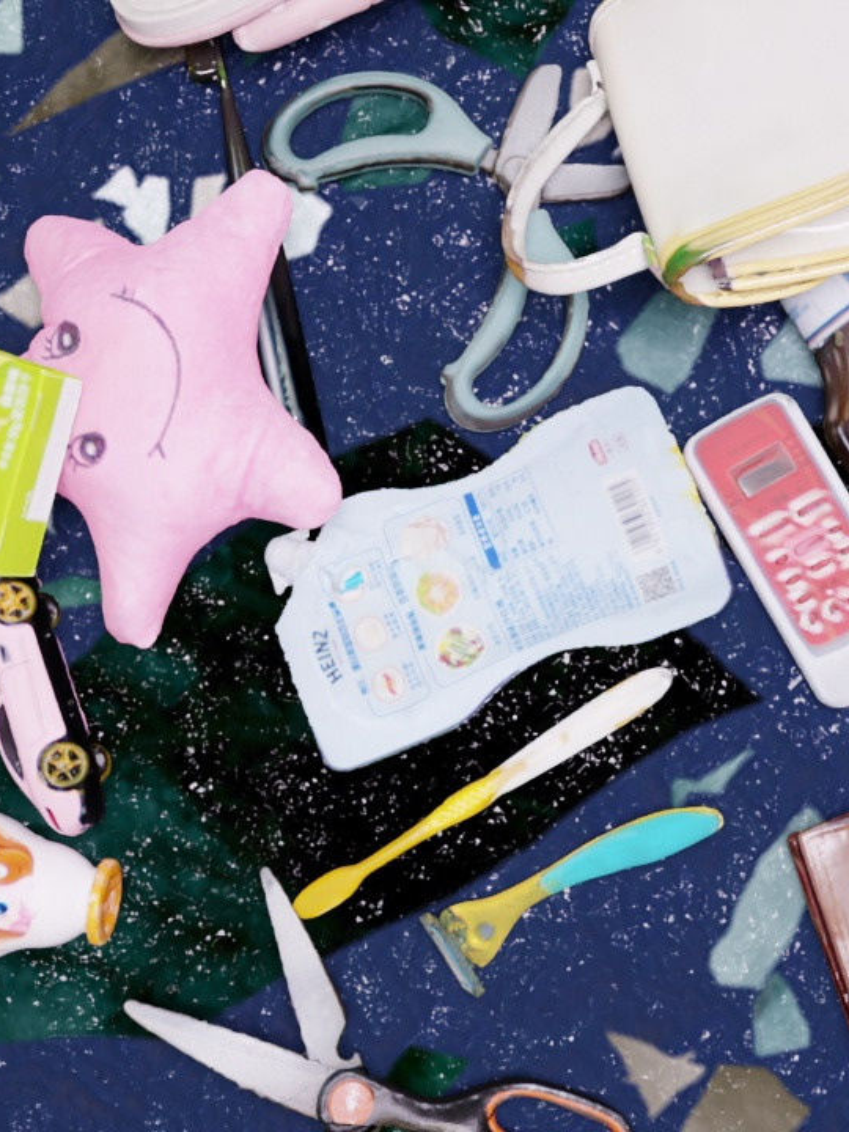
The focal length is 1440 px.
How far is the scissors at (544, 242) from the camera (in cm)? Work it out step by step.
Edge pixels: (315, 83), (547, 404)
Real size across the view ≈ 17.7 cm
Size in the image = sqrt((547 - 315)^2 + (404 - 83)^2) = 396 px
Distance from the camera = focal length * real size / size in the image = 1440 * 17.7 / 396 = 64.4 cm
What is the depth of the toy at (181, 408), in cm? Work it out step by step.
Edge pixels: (55, 215), (148, 647)
Real size across the view ≈ 18.6 cm
Size in the image = sqrt((148 - 55)^2 + (647 - 215)^2) = 442 px
Distance from the camera = focal length * real size / size in the image = 1440 * 18.6 / 442 = 60.6 cm
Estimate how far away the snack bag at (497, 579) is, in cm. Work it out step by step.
Edge pixels: (287, 659), (698, 491)
Real size across the view ≈ 19.1 cm
Size in the image = sqrt((698 - 287)^2 + (659 - 491)^2) = 444 px
Distance from the camera = focal length * real size / size in the image = 1440 * 19.1 / 444 = 61.9 cm
